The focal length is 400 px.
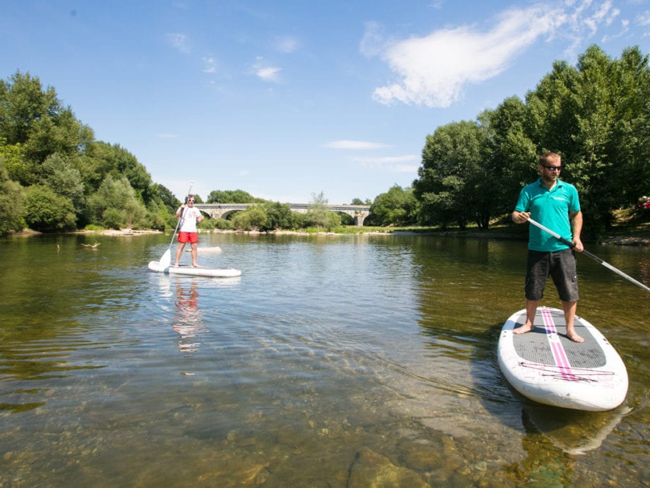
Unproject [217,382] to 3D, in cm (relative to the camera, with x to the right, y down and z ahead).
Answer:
(-129, 168, 485)

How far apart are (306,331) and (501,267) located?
45.8 feet

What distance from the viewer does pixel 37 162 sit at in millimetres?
56144

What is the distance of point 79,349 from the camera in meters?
6.07

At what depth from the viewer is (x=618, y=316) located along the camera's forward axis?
8491 millimetres

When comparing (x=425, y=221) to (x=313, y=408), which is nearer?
(x=313, y=408)

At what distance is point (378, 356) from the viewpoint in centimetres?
594

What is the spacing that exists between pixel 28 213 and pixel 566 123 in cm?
6043

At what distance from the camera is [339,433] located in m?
3.75

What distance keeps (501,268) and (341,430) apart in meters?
16.3

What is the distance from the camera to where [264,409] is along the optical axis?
13.7 feet

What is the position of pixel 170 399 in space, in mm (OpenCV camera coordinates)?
(-1682, 1687, 4375)

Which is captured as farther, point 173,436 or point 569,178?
point 569,178

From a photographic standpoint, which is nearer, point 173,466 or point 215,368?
point 173,466

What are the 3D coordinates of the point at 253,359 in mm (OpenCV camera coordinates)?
(-1016, 1655, 5718)

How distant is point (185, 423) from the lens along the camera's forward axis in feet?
12.7

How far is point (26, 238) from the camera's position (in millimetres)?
40320

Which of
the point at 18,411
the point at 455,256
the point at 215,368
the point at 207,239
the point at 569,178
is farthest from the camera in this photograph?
the point at 207,239

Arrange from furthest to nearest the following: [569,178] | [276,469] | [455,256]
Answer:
1. [569,178]
2. [455,256]
3. [276,469]

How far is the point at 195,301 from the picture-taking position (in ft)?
32.4

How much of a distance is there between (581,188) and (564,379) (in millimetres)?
37822

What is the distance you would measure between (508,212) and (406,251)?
30729mm

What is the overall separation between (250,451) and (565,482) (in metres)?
2.56
